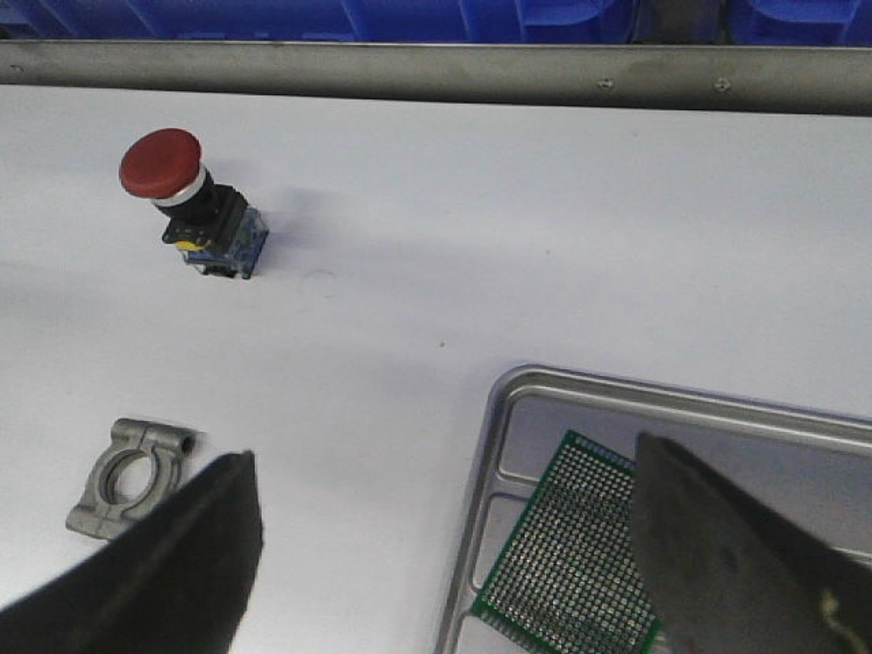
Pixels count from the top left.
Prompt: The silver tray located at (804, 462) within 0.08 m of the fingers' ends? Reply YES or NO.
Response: NO.

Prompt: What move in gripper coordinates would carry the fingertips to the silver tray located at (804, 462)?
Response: 0.135 m to the right; 0.070 m down; 0.119 m forward.

